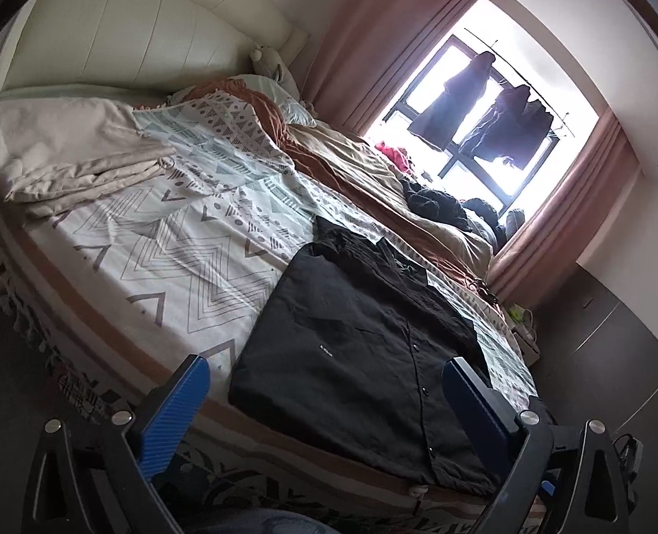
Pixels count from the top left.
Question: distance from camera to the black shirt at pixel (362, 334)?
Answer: About 36.8 centimetres

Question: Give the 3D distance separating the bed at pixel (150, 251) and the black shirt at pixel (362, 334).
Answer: About 27.6 centimetres

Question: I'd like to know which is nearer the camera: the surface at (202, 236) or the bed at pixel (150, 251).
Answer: The bed at pixel (150, 251)

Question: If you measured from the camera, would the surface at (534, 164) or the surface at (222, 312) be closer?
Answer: The surface at (222, 312)

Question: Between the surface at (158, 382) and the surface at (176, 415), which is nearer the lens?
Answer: The surface at (176, 415)

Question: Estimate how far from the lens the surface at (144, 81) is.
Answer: About 62.7 centimetres

